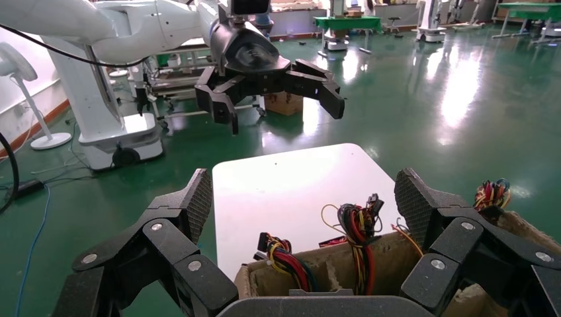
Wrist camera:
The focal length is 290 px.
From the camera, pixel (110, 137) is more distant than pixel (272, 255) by 1648 millimeters.
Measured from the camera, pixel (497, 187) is 391 millimeters away.
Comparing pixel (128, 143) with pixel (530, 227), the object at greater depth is pixel (128, 143).
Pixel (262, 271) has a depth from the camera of 376 millimeters.
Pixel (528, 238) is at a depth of 390 millimeters.
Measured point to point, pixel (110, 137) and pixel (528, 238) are 2260 millimeters apart.
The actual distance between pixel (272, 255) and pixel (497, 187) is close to 319 millimeters.
